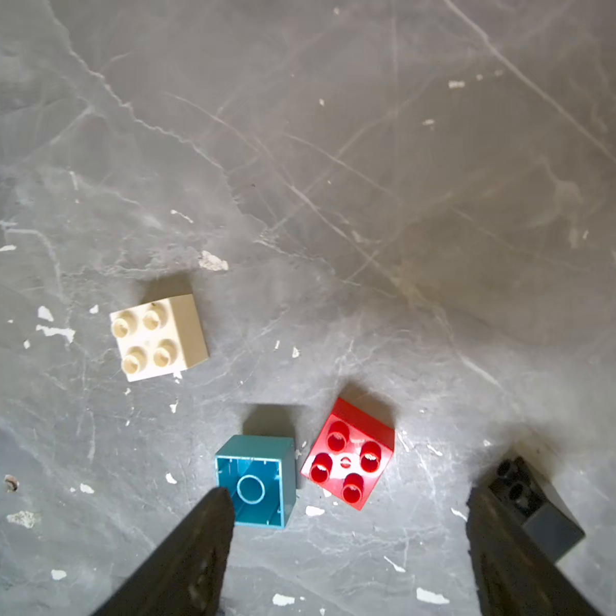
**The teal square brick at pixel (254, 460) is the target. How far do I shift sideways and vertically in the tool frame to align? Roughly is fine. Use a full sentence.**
To line the gripper up with the teal square brick at pixel (254, 460) in its own frame, it should move 4 cm left and 5 cm down.

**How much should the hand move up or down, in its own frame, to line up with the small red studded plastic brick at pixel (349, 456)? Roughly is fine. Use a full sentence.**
The up/down offset of the small red studded plastic brick at pixel (349, 456) from the tool axis, in the gripper's own frame, is 4 cm down.

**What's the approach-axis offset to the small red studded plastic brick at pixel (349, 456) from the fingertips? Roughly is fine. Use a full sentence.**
Measured along the approach axis, the fingertips are short of the small red studded plastic brick at pixel (349, 456) by 5 cm.

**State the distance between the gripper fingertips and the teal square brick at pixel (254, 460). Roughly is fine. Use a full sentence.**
From the fingertips, the distance to the teal square brick at pixel (254, 460) comes to 9 cm.

